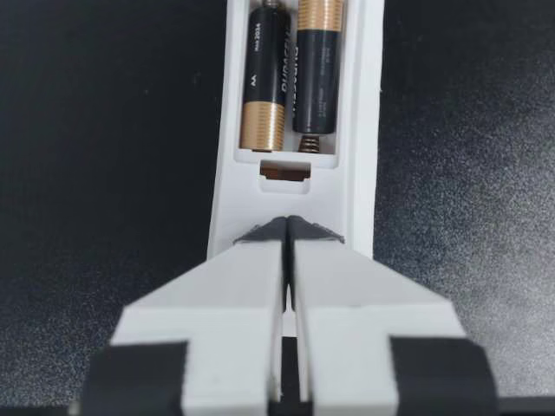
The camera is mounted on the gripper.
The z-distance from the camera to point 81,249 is 7.5in.
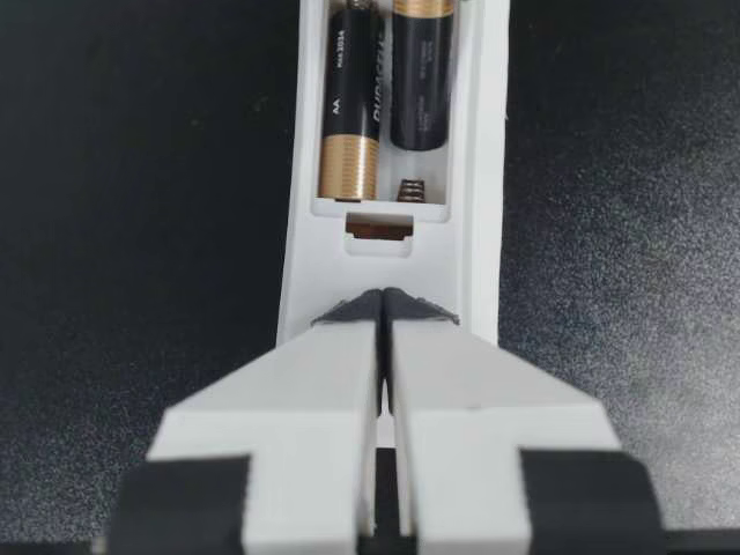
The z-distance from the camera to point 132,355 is 7.5in.
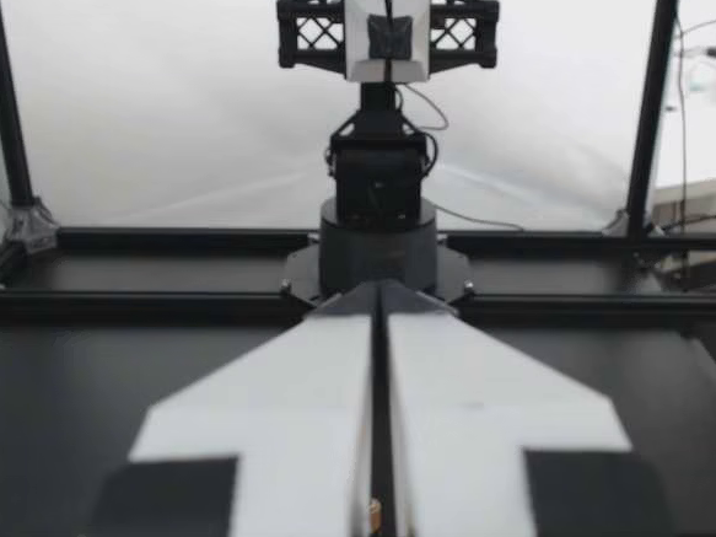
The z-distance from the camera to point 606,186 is 38.0in.
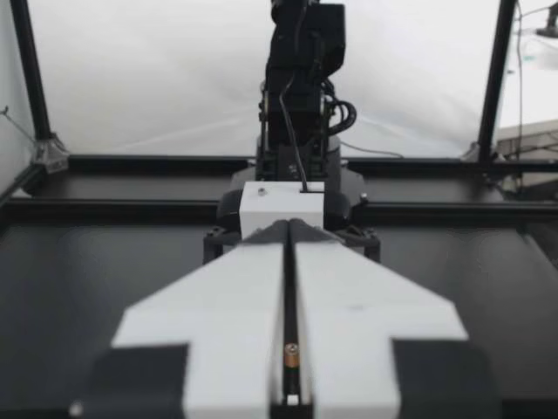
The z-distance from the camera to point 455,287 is 24.6in.
